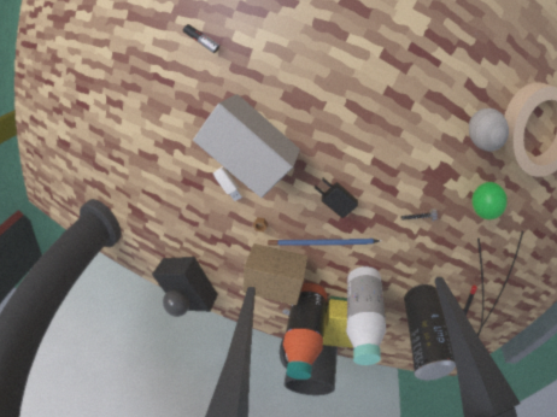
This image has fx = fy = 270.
Test item: indicate whether the bolt at 421,216 is located left or right of the gripper.
right
How far is the fingertip position from the pen at 322,242, in inches?
7.7
For alignment with the ball at 488,129, what lateral step should the arm take, in inches?
right by 5.8
The block at 247,145 — left of the gripper or not?
yes
Is the separation between the nut at 258,227 and the tool tip below 10 in?
yes
Is it a move to the right to line the TCP up with the USB stick at 228,183?
no
Exercise: find the lateral displacement from the fingertips to the bottle at 365,315. Give it in inches.
right by 1.9
